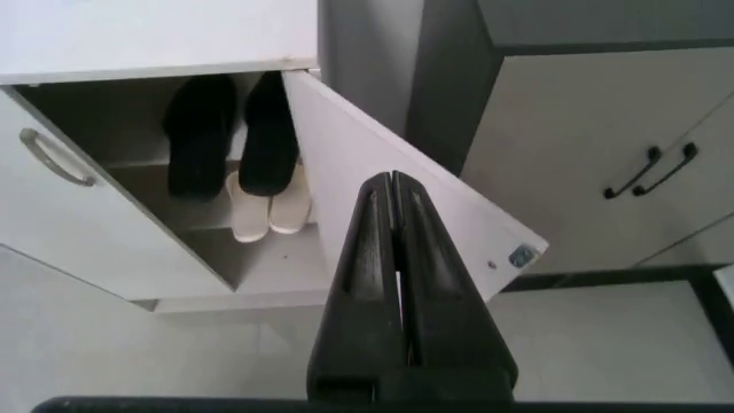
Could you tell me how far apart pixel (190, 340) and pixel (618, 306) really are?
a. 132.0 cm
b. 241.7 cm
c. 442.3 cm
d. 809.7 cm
a
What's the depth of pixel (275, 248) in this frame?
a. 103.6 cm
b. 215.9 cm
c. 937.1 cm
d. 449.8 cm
a
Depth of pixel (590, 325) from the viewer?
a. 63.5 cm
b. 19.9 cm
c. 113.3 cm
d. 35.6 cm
c
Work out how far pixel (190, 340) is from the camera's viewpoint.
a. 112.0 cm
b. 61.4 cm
a
